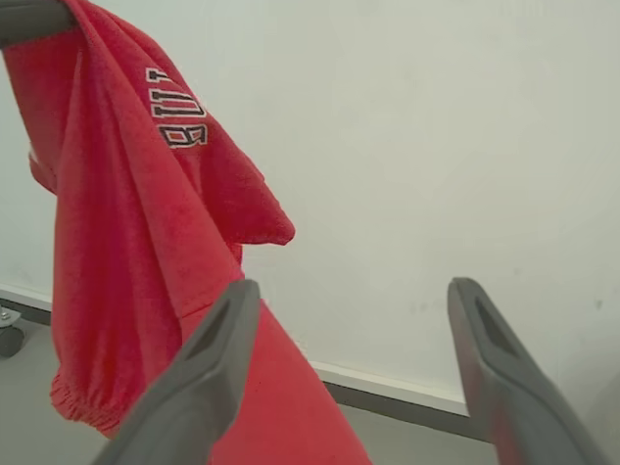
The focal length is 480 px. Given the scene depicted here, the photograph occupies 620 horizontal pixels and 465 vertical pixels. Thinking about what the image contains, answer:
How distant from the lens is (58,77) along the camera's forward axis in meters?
0.19

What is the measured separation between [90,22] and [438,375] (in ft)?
1.84

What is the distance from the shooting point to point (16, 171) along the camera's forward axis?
794 millimetres

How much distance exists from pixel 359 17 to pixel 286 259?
30.5 centimetres

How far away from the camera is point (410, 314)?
0.59 metres

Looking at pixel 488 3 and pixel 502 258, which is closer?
pixel 488 3

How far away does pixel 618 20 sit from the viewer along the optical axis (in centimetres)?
39.3

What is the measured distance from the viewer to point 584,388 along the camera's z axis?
1.723ft

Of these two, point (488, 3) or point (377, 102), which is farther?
point (377, 102)

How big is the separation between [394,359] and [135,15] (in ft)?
1.74

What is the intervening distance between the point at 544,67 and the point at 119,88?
393 mm

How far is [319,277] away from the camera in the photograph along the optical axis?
2.064ft

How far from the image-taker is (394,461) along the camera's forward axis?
23.76 inches

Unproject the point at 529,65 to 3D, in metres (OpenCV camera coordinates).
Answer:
(0.206, -0.158, 0.437)

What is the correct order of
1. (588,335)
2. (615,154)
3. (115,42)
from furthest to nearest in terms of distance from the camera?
(588,335) → (615,154) → (115,42)

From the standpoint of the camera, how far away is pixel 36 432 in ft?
2.29

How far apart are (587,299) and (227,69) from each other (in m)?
0.48

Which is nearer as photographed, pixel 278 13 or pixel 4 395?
pixel 278 13

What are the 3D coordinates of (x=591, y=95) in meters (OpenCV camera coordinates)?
(0.262, -0.129, 0.422)

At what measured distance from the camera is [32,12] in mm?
169

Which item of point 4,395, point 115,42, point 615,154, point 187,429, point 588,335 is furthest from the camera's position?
point 4,395

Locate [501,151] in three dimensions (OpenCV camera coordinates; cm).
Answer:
(19.7, -8.4, 47.4)
